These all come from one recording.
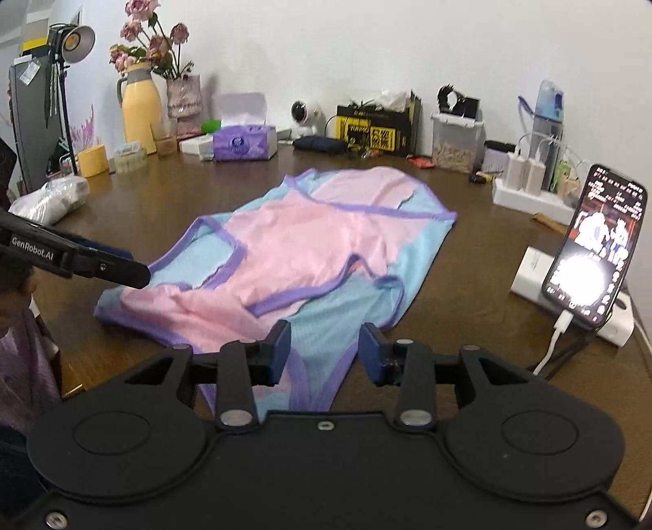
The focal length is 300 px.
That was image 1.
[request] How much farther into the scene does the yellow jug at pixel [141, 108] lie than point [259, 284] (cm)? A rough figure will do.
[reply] roughly 47 centimeters
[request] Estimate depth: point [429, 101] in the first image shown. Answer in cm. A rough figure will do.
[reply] roughly 66 centimeters
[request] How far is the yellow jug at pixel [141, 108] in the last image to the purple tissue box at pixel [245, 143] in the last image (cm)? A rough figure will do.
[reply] roughly 46 centimeters
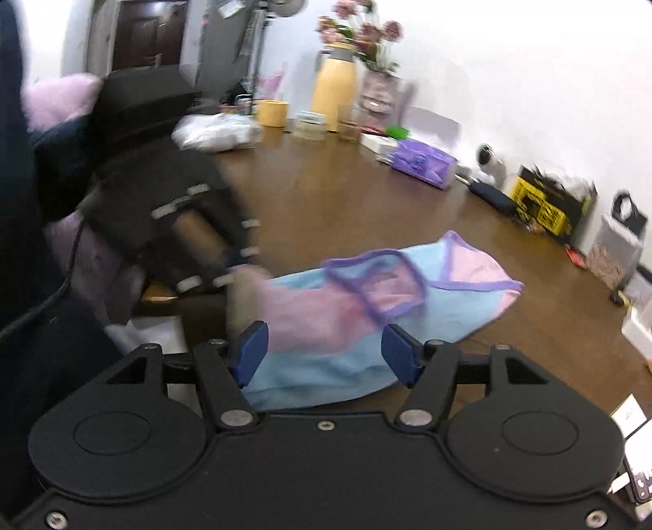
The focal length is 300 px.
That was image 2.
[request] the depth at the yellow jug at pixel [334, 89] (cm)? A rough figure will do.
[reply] roughly 88 centimeters
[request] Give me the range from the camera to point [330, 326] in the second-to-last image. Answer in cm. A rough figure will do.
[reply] roughly 24 centimeters
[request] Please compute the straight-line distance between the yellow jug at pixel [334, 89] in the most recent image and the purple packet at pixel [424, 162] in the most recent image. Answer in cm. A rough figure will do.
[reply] roughly 45 centimeters
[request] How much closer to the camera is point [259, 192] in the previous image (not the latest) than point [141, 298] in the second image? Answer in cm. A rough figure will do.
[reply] 13 centimeters
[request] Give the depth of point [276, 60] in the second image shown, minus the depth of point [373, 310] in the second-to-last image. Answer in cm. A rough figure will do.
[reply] 189 centimeters
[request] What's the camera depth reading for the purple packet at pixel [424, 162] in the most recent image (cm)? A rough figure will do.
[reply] roughly 63 centimeters
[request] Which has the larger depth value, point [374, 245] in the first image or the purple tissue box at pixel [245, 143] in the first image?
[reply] the purple tissue box at pixel [245, 143] in the first image
